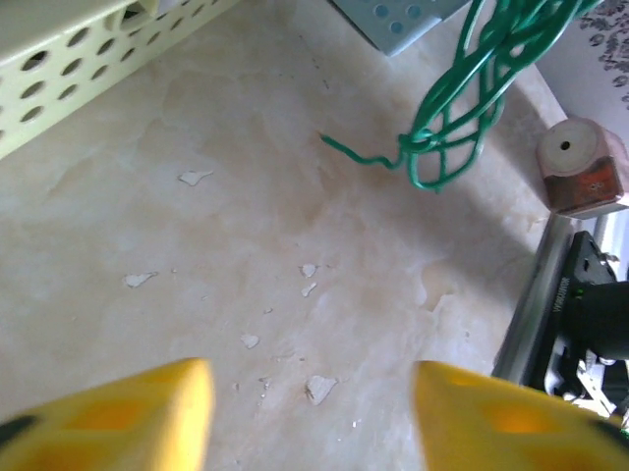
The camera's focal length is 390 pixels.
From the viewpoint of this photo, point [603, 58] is 46.5 centimetres away.
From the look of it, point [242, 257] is 18.0 centimetres from the camera.
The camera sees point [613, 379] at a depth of 33.6 centimetres.
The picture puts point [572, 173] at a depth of 35.5 centimetres.
